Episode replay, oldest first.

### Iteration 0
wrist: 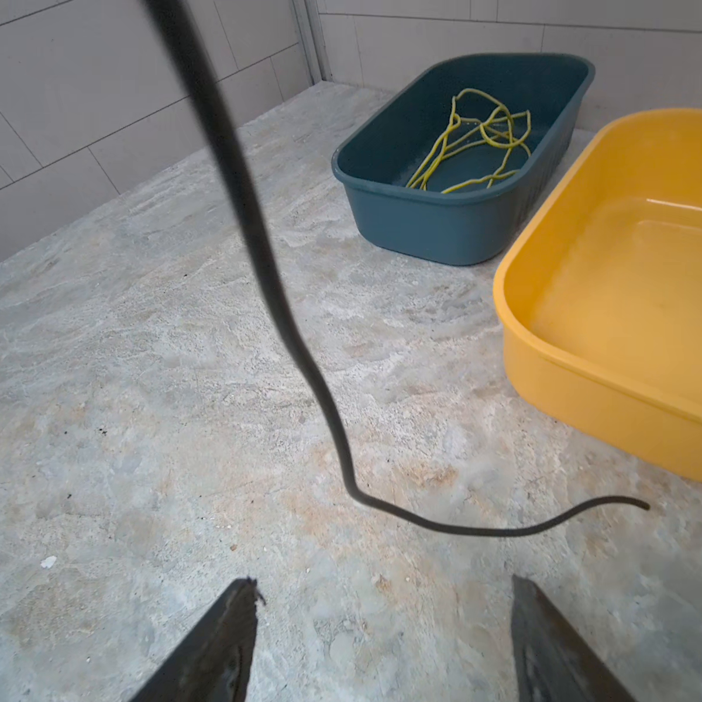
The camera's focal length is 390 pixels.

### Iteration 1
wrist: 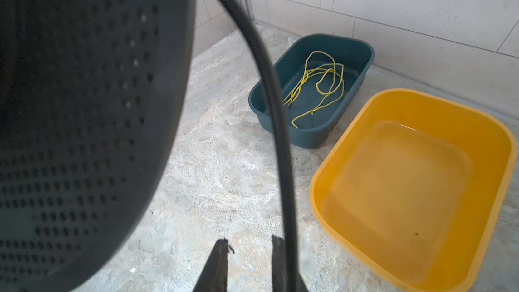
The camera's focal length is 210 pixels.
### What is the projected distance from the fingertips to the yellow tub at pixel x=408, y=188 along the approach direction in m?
0.169

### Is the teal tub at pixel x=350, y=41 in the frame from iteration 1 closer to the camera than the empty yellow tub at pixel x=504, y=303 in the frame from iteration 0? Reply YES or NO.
NO

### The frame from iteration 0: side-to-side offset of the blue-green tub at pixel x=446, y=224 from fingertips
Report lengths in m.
0.052 right

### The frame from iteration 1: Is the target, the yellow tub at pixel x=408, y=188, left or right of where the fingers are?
right

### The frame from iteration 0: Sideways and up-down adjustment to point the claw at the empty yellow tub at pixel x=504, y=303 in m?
0.067 right; 0.028 up

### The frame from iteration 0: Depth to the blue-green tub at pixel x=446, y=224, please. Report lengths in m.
0.288

